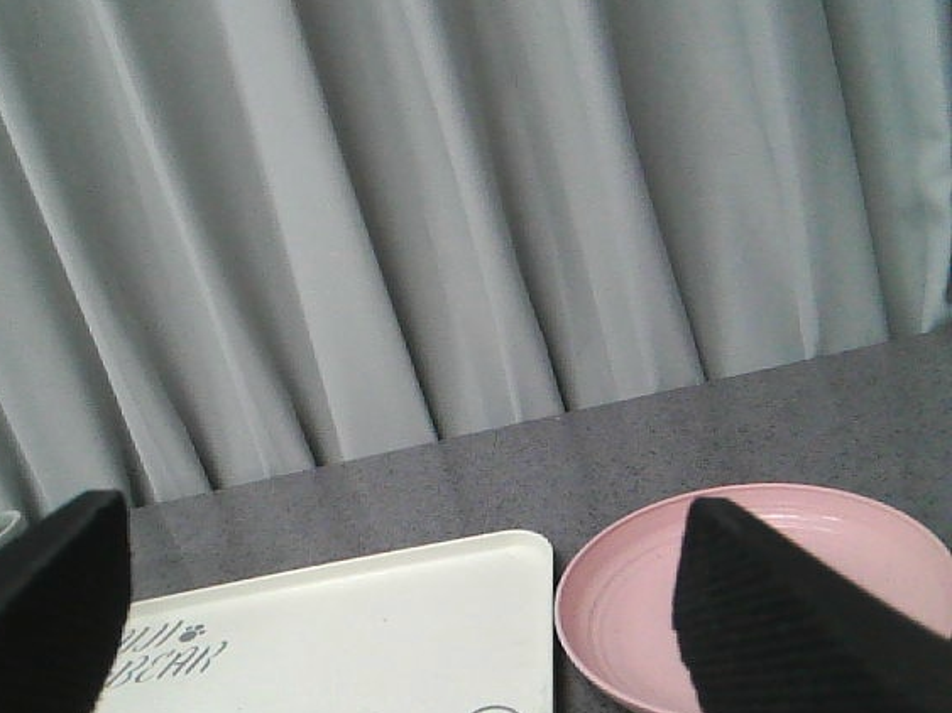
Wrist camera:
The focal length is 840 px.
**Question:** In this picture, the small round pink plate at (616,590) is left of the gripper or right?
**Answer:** Pretty sure it's right.

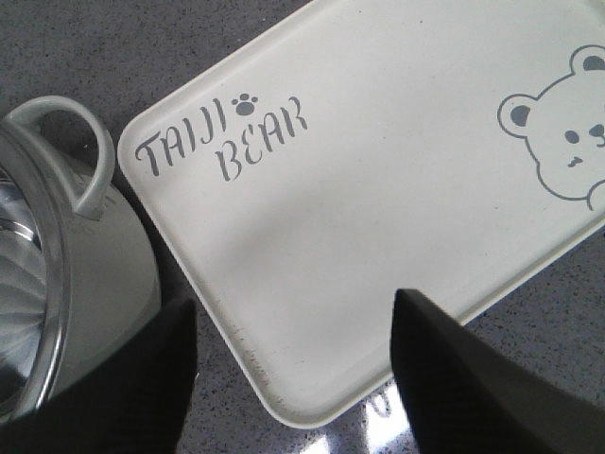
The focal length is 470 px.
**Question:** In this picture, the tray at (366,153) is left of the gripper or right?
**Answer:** Pretty sure it's right.

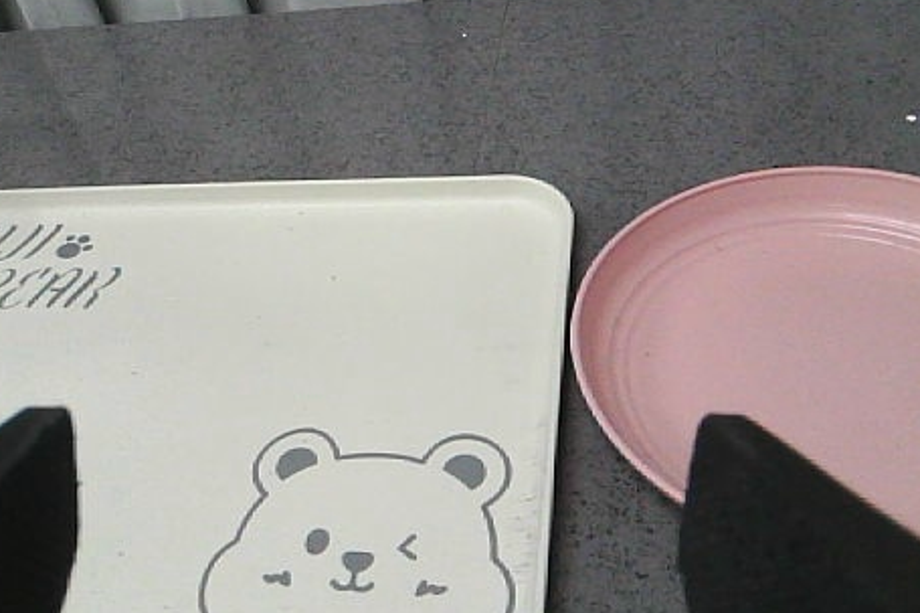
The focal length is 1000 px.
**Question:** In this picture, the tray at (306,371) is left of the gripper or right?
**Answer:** Pretty sure it's left.

